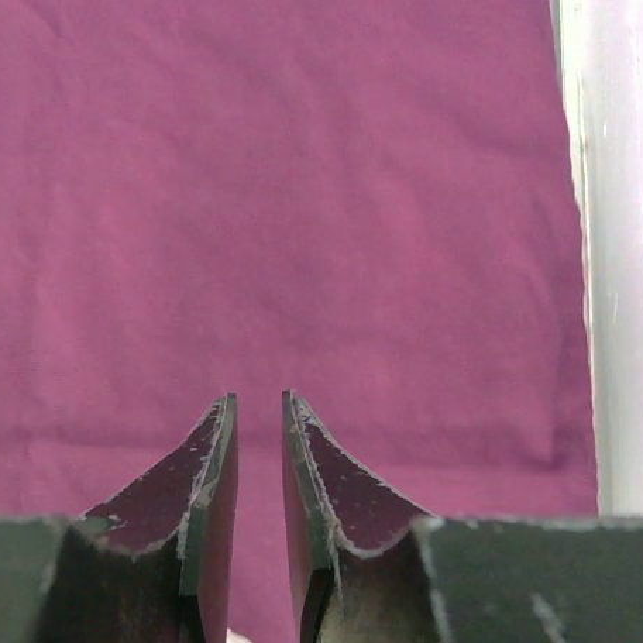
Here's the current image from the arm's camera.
Operator: How far forward along the tool axis does the cloth @ (54, 217) sit relative to the gripper's fingertips (inches)?
Robot: Roughly 6.0 inches ahead of the tips.
Operator: Which way is the cloth @ (54, 217) from the fingertips, left or right, and how far (inches)?
Robot: Roughly 4.0 inches to the left for the cloth @ (54, 217).
